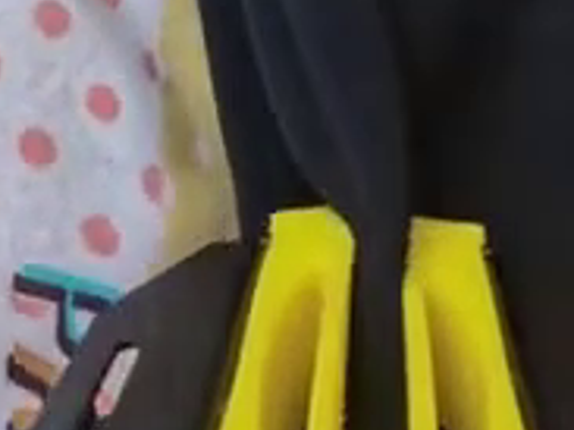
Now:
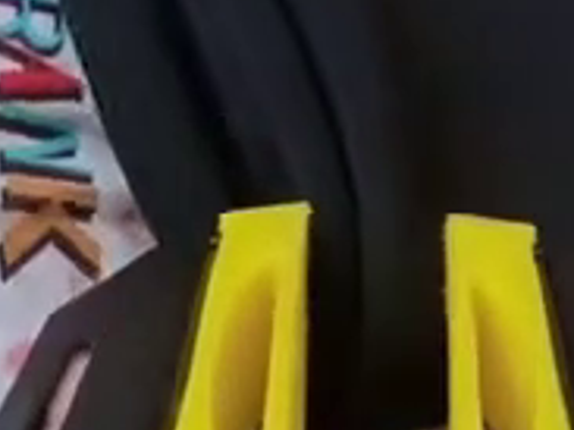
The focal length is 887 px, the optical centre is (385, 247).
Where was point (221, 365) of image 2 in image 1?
moved
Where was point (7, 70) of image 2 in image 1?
out of view
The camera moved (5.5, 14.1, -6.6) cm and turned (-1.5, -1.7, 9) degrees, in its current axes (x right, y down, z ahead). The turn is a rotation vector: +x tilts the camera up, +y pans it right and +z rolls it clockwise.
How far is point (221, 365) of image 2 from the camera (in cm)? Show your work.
In image 1: it moved, so can't triangulate
Depth ≈ 9.7 cm
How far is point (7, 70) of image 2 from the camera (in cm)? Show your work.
In image 1: out of view, so can't triangulate
Depth ≈ 16.5 cm
